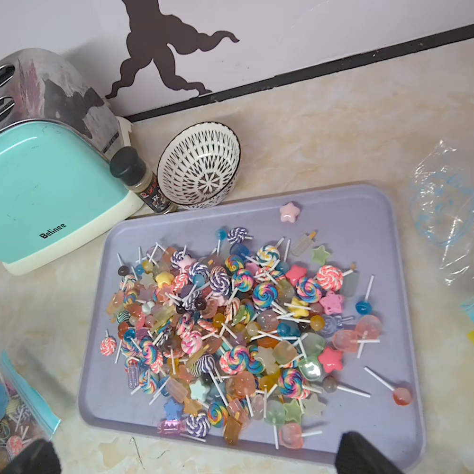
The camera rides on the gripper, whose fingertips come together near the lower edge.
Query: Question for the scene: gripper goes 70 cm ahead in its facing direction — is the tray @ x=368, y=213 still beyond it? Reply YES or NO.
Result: NO.
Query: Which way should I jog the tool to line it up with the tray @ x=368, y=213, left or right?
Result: Right.
